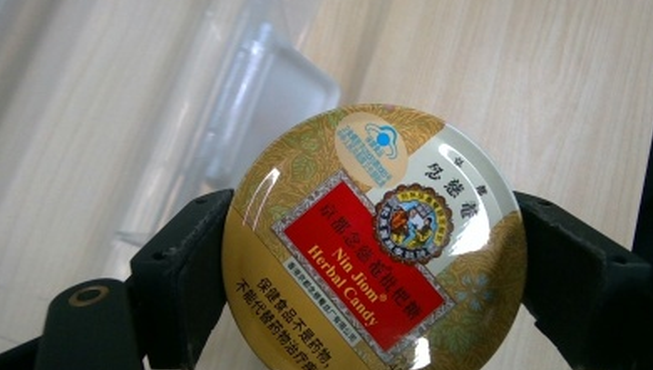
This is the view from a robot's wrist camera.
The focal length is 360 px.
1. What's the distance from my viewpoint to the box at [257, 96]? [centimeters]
23.8 cm, roughly.
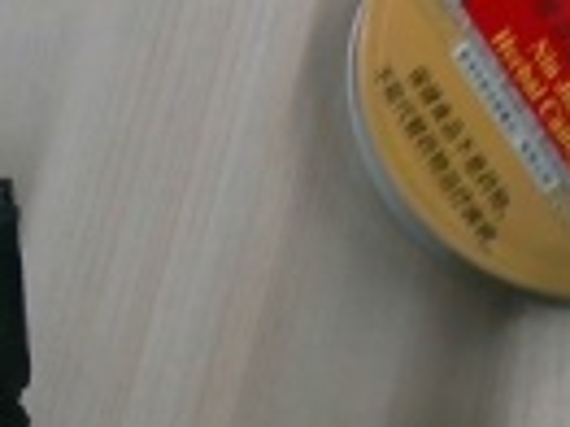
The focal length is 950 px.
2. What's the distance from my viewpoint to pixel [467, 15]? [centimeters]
13.8 cm, roughly.
